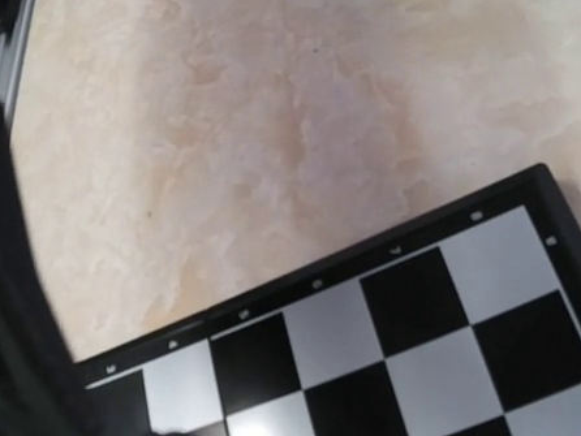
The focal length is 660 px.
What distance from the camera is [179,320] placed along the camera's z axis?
0.876ft

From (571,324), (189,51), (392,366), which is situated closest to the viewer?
(571,324)

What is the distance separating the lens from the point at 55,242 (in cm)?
33.8

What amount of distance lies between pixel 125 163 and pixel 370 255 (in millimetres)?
156

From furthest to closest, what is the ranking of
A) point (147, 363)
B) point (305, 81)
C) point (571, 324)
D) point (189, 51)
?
point (189, 51) → point (305, 81) → point (147, 363) → point (571, 324)

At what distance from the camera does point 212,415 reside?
243mm

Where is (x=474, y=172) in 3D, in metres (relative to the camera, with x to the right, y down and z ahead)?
(0.073, -0.018, 0.256)

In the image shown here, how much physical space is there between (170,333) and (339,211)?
8.6 centimetres

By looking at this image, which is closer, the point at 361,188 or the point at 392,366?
the point at 392,366

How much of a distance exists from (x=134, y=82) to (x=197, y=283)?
135 mm

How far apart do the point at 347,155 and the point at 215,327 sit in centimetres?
9.2

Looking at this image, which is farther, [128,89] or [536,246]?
[128,89]

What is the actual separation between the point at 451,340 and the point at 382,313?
2.7 cm

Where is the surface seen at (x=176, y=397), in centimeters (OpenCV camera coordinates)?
(-4.4, 7.0, 25.2)

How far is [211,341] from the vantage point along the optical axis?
0.256 meters

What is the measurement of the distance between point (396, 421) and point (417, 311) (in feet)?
0.125

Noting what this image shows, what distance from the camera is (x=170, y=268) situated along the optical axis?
299 millimetres

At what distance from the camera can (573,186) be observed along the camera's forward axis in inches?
9.33

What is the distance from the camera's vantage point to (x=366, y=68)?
0.981 ft

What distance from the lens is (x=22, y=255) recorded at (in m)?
0.123

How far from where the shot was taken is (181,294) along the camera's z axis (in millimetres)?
291

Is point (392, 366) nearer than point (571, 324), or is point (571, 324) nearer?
point (571, 324)

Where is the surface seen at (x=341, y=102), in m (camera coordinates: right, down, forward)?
(0.023, -0.052, 0.297)
